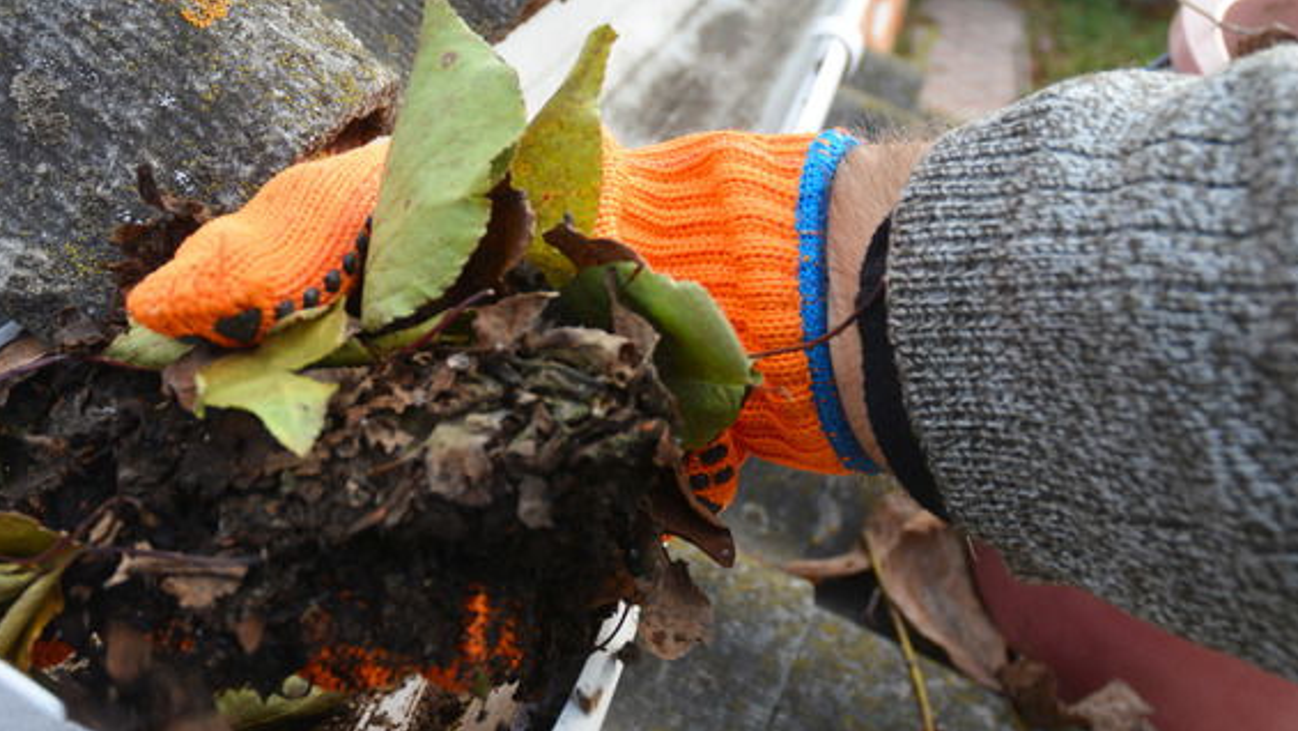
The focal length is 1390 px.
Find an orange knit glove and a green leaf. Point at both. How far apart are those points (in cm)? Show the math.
Orange knit glove: pixel (644, 208), depth ≈ 40.0 cm
Green leaf: pixel (437, 166), depth ≈ 32.3 cm
Difference in the image plane ≈ 5.3 cm
Depth difference = 40.0 - 32.3 = 7.7 cm
Distance = √(difference in the image plane² + depth difference²) = √(5.3² + 7.7²) = 9.3 cm
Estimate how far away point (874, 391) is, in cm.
36.5
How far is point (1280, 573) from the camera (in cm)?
29.1
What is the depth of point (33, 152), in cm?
35.6
